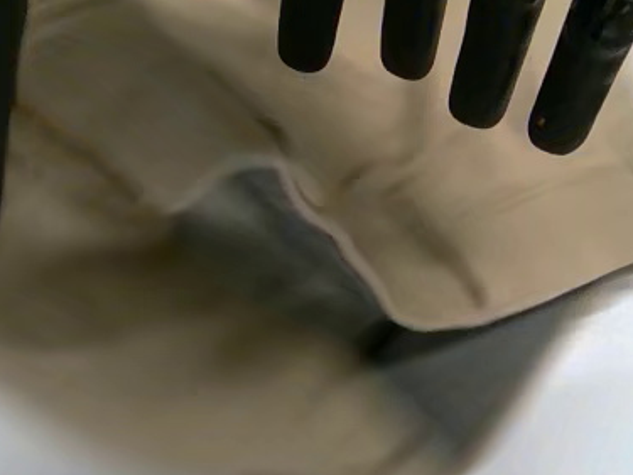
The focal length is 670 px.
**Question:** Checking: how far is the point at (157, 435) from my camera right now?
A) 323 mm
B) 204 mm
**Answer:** B

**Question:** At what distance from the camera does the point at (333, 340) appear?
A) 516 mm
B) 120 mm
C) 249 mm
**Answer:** C

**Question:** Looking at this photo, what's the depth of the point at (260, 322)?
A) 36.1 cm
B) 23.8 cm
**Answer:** B

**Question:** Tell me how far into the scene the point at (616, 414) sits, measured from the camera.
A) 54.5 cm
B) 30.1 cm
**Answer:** B

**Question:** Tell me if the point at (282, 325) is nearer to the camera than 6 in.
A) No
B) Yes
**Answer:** A

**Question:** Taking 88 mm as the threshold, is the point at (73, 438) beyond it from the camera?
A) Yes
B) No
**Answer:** A

